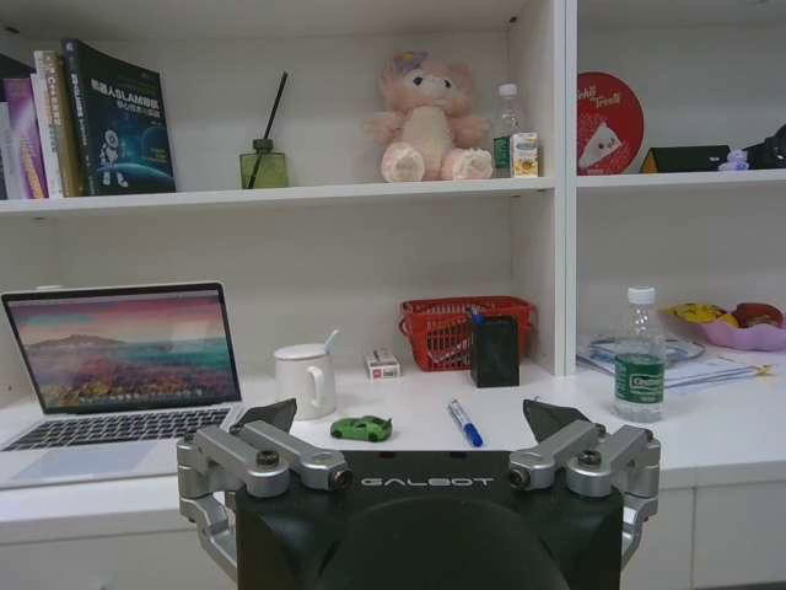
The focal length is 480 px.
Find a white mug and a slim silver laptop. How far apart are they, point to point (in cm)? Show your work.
White mug: at (303, 365), depth ≈ 68.6 cm
Slim silver laptop: at (132, 369), depth ≈ 70.8 cm
Offset in the image plane ≈ 25.9 cm
Depth offset = 70.8 - 68.6 = 2.2 cm
Distance = sqrt(offset in the image plane^2 + depth offset^2) = sqrt(25.9^2 + 2.2^2) = 26.0 cm
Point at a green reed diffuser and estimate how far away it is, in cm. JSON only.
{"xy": [263, 169], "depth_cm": 95.3}
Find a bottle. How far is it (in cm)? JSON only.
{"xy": [640, 361], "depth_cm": 61.4}
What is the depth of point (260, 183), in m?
0.959
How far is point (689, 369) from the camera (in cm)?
80.4
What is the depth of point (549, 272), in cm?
84.3
